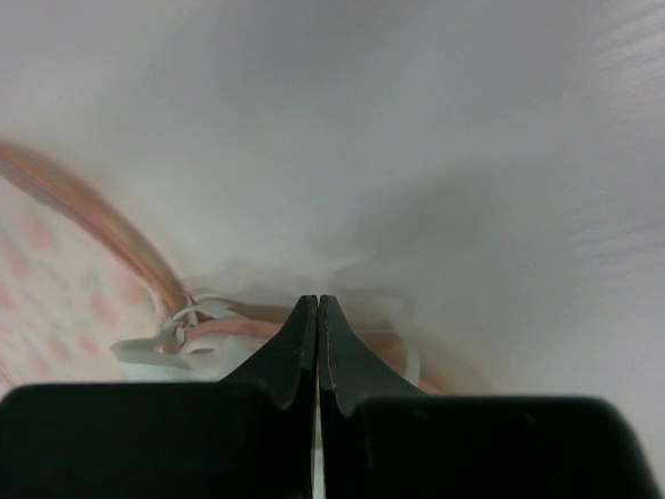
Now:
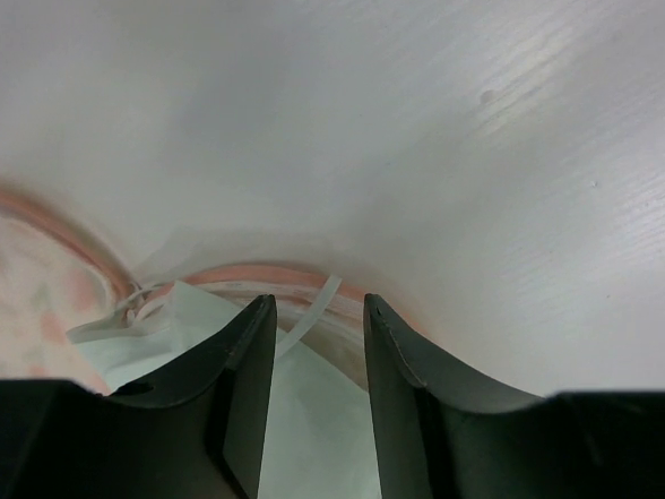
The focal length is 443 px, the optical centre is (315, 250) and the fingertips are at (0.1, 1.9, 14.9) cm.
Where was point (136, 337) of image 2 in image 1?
[183, 370]
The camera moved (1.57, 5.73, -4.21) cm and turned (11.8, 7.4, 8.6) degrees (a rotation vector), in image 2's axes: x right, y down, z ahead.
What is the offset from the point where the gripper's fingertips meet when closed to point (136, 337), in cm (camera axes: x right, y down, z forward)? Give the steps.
Match in image 1: (183, 370)
Lens distortion: small
Without the rotation = (183, 370) rotated by (-11.8, -7.4, -8.6) degrees = (133, 511)
Parallax in y = 511 − 337 = 174 px
Pixels from centre = 511 − 250 = 261 px
Depth = (focal length × move down − pixels from centre × move ahead) / parallax = (443 × 5.73 − 261 × (-4.21)) / 174 = (2538.39 − (-1098.81)) / 174 = 3637.2 / 174 = 20.9 cm
Right of the camera = (x − centre x) × depth / focal length = (136 − 315) × 20.9 / 443 = -8.4 cm
Down from the camera = (y − centre y) × depth / focal length = (337 − 250) × 20.9 / 443 = 4.1 cm
Offset = (right, down, depth) − fingertips = (-8.4, 4.1, 20.9) − (0.1, 1.9, 14.9) = (-8.5, 2.2, 6.0) cm
Is that point where the fingertips would close? no
